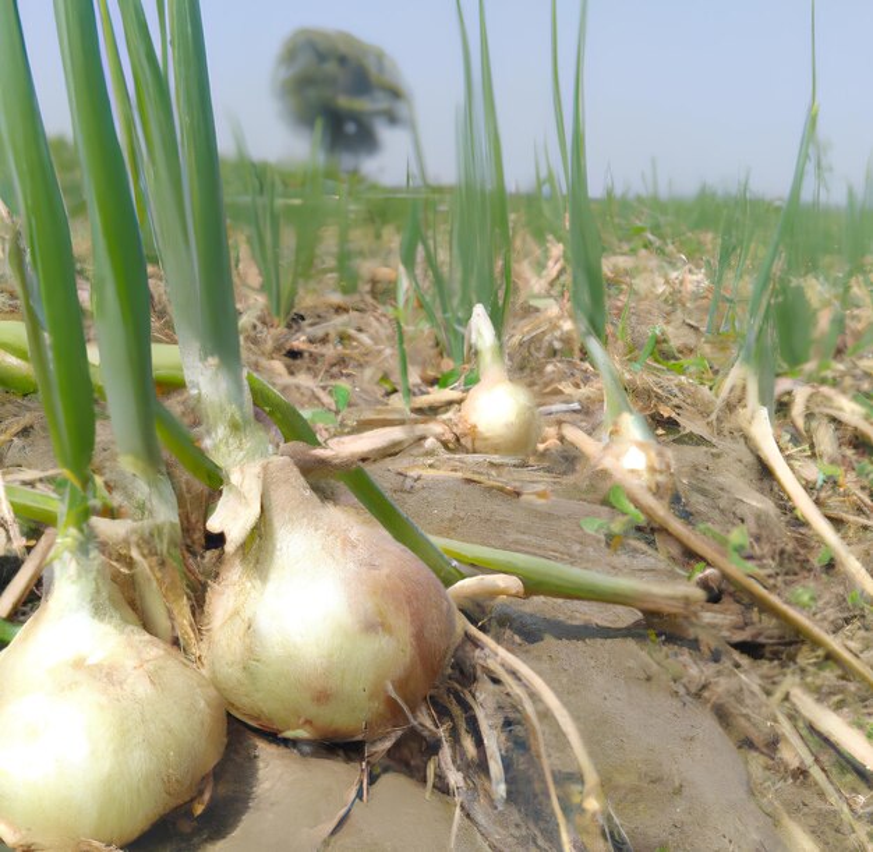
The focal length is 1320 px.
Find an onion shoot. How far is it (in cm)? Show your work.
Position in the image: (497, 400)
Endpoints: (476, 306), (509, 455)
Size in the image = sqrt((509 - 476)^2 + (455 - 306)^2) = 153 px
True size ≈ 8.4 cm
Depth = focal length * true size / size in the image = 1320 * 8.4 / 153 = 72.5 cm
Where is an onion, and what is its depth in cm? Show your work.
Position in the image: (318, 614)
Endpoints: (232, 474), (396, 725)
Size in the image = sqrt((396 - 232)^2 + (725 - 474)^2) = 300 px
True size ≈ 9.1 cm
Depth = focal length * true size / size in the image = 1320 * 9.1 / 300 = 40.0 cm
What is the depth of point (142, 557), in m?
0.401
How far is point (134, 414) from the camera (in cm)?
39.2
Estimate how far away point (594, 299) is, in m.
0.747
